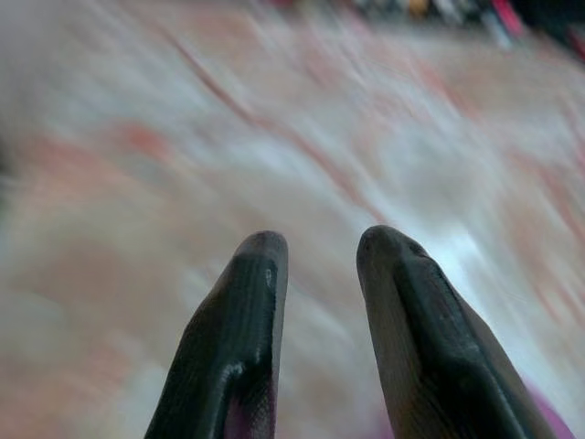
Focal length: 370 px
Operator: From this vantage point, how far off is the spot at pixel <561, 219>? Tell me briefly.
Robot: The spot at pixel <561, 219> sits about 14.0in away.
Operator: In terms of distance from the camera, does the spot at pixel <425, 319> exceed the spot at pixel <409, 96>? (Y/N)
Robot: N
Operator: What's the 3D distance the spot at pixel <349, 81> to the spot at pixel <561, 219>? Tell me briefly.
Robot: The distance is about 11.0in.
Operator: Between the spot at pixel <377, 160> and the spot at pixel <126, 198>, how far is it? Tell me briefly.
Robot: Straight line: 9.2in.
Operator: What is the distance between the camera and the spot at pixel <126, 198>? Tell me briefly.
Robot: The depth is 11.3in.
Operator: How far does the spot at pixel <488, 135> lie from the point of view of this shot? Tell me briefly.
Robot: Roughly 17.0in from the viewpoint.
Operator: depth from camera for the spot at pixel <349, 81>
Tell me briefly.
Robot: Approximately 18.1in.
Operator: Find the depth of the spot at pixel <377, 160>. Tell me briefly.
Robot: 14.4in.
